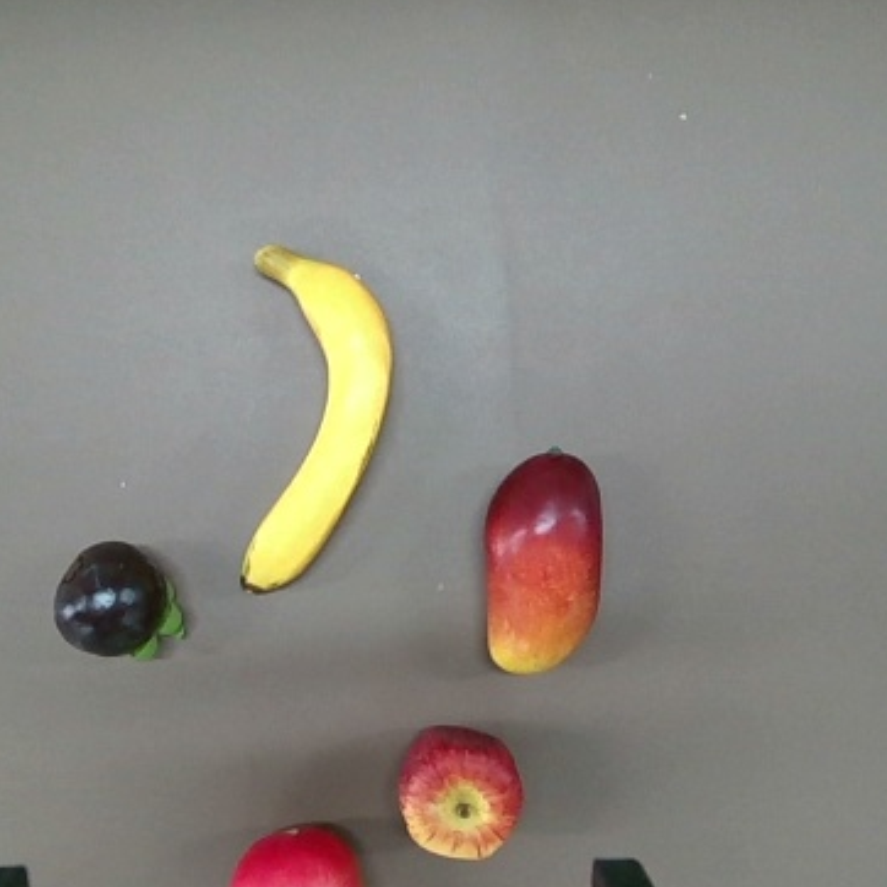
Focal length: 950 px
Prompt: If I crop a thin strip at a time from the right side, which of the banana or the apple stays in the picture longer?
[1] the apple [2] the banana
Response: 2

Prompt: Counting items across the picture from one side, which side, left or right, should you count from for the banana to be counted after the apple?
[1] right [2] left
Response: 1

